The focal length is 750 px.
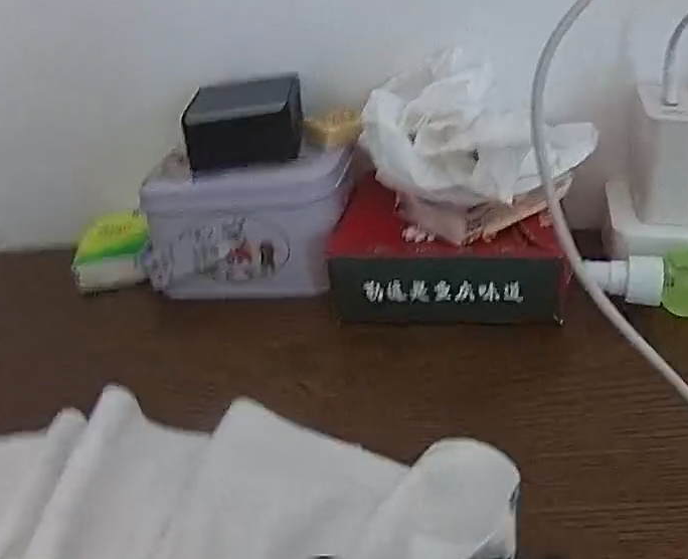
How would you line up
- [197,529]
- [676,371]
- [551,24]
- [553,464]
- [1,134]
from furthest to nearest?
[1,134], [551,24], [676,371], [553,464], [197,529]

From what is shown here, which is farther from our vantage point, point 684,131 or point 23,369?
point 23,369

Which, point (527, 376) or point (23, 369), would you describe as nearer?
point (527, 376)

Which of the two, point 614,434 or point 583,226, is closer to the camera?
point 614,434

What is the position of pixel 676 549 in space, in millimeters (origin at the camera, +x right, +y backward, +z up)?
(108, -217, -87)

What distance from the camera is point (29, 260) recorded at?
478 mm

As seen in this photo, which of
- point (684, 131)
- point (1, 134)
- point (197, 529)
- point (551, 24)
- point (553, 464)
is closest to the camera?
point (197, 529)

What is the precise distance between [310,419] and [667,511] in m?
0.143

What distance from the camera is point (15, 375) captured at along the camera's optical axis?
36.0cm

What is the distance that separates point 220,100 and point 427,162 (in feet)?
0.396

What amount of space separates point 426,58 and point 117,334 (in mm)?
214

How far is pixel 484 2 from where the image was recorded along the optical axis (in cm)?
36.3

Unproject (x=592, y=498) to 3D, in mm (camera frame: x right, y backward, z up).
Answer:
(85, -241, -75)

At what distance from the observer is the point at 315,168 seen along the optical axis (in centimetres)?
36.4

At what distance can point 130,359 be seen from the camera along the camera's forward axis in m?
0.355

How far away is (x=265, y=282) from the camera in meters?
0.382

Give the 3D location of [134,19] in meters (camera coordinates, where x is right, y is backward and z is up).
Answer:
(-0.123, -0.407, 0.152)

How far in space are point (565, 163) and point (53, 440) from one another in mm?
260

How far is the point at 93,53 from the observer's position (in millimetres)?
422

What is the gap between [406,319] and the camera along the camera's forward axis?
343 mm

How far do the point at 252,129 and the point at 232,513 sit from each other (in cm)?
19.4

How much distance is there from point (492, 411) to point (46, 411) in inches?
7.95

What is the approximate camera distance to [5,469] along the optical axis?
289mm
